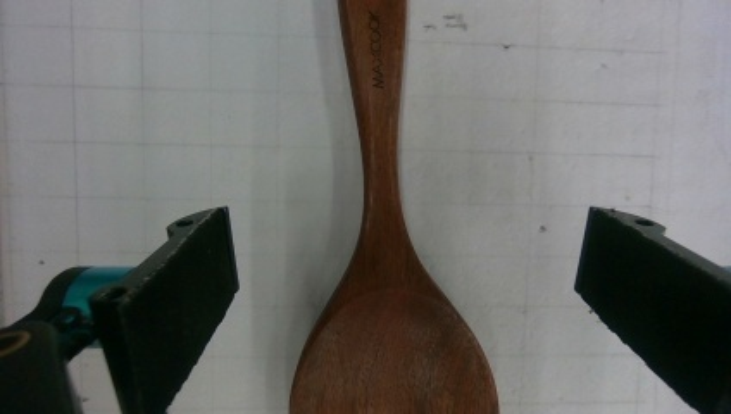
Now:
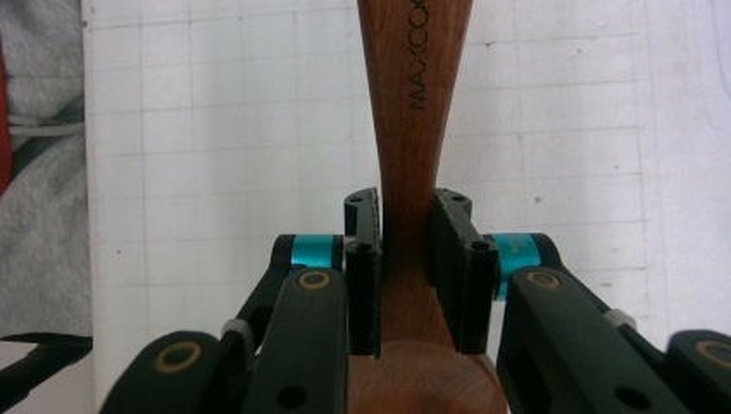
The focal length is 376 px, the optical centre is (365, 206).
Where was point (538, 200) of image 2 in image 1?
[543, 230]
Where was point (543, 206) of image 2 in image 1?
[548, 236]
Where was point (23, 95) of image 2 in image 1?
out of view
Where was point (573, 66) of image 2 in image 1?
[595, 82]
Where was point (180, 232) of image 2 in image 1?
[124, 242]
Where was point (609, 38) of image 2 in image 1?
[636, 55]
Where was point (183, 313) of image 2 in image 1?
hidden
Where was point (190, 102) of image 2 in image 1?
[140, 81]
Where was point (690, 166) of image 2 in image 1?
[700, 203]
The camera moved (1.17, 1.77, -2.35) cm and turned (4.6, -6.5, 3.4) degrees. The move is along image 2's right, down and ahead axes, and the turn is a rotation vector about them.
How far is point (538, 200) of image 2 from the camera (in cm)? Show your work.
In image 1: (543, 230)
Lens distortion: small
With the camera's turn undone = (543, 230) rotated by (-4.6, 6.5, -3.4) degrees = (602, 250)
Disparity in x = 602 - 538 = 64 px
Pixels from centre = 602 - 365 = 237 px
Depth = (focal length × move right - pixels from centre × move ahead) / disparity = (376 × 1.17 - 237 × (-2.35)) / 64 = (439.92 - (-556.95)) / 64 = 996.87 / 64 = 15.6 cm
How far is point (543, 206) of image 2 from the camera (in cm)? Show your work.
In image 1: (548, 236)
Lens distortion: small
With the camera's turn undone = (548, 236) rotated by (-4.6, 6.5, -3.4) degrees = (609, 257)
Disparity in x = 609 - 543 = 66 px
Pixels from centre = 609 - 365 = 244 px
Depth = (focal length × move right - pixels from centre × move ahead) / disparity = (376 × 1.17 - 244 × (-2.35)) / 66 = (439.92 - (-573.4)) / 66 = 1013.32 / 66 = 15.4 cm
